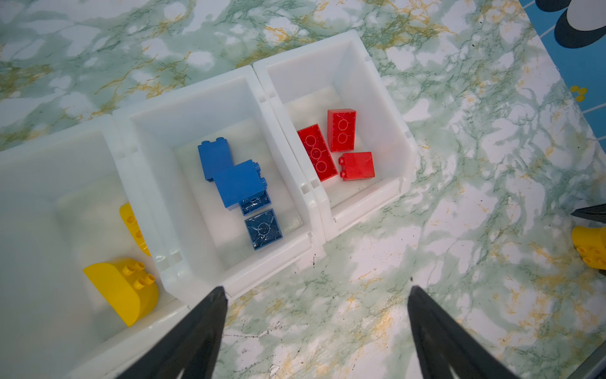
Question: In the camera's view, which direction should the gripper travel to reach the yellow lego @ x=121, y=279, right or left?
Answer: Left.

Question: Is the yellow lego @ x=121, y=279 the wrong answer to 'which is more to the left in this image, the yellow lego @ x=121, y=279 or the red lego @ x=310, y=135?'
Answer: No.

